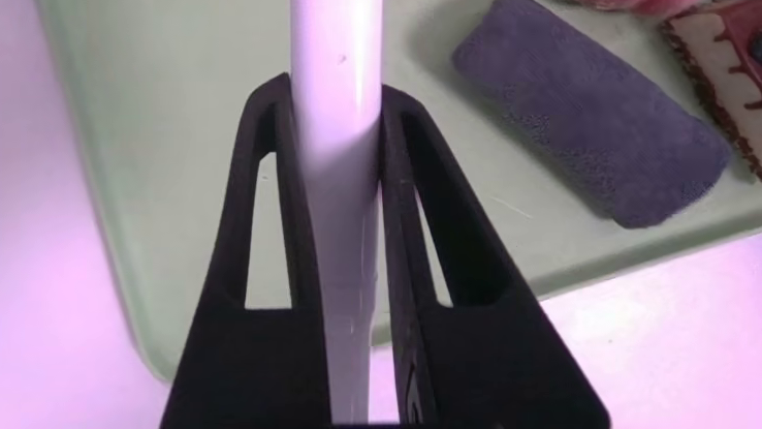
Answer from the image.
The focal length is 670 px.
1. Give your best guess for how wide the grey-purple towel is.
I'd put it at 0.052 m.
2. What depth would a depth sensor at the camera report for the grey-purple towel?
The grey-purple towel sits about 0.285 m away.
3. Tell me how long the grey-purple towel is, end to end.
Estimated 0.124 m.
